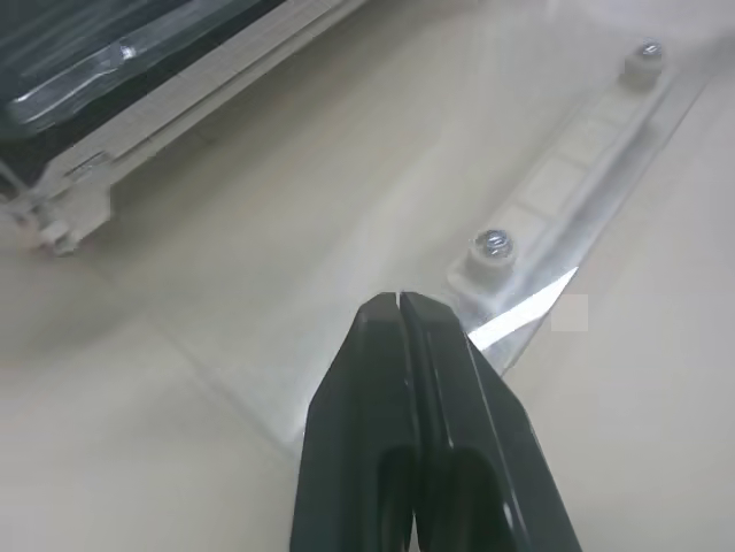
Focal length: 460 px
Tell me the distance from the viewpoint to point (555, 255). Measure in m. approx. 0.128 meters
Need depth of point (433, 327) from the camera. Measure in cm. approx. 7.4 centimeters
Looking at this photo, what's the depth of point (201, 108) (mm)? approx. 124 millimeters
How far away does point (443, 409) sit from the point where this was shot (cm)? approx. 6.0 centimeters
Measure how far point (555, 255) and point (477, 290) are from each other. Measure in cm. approx. 2.7 centimeters
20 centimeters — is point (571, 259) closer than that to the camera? yes
